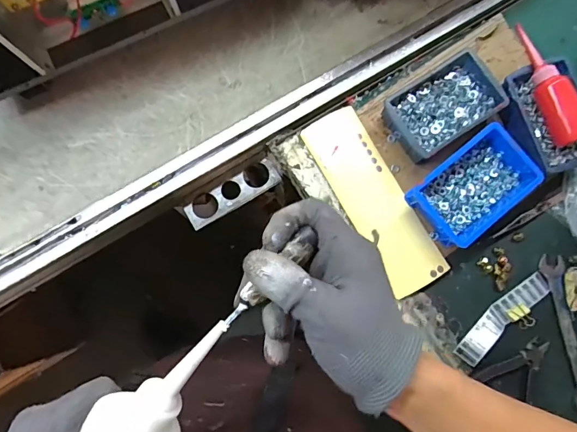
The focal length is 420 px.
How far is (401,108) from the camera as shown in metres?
0.544

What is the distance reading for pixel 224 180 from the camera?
2.081 ft

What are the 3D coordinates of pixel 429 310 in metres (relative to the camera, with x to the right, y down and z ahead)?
(0.186, 0.124, 0.550)

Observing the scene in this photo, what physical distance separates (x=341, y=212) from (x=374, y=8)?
1.035 feet

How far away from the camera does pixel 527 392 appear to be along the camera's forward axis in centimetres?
52.4

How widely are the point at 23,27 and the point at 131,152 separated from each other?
208 millimetres

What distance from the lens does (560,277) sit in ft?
1.815

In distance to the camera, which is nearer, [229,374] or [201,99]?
[229,374]

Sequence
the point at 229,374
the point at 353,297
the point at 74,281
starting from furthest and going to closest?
the point at 74,281 → the point at 229,374 → the point at 353,297

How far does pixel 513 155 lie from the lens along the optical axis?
546 millimetres

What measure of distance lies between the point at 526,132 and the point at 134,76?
54.2 cm

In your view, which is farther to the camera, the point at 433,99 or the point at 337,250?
the point at 433,99

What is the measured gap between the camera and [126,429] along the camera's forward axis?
0.852 ft

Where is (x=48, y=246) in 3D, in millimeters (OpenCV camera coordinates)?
(-324, 42, 579)

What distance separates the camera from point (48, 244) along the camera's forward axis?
579 mm

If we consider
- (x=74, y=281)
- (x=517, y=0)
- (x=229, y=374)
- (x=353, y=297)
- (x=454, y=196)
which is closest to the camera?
(x=353, y=297)

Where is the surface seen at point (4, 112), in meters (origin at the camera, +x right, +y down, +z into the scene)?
(-0.390, -0.142, 0.587)

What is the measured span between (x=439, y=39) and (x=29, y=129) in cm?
59.7

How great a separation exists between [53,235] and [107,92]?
21.2 centimetres

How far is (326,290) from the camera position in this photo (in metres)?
0.231

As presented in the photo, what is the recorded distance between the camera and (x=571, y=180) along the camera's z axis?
0.570m

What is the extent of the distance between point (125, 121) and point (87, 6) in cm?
14.7

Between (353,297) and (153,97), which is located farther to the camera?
(153,97)
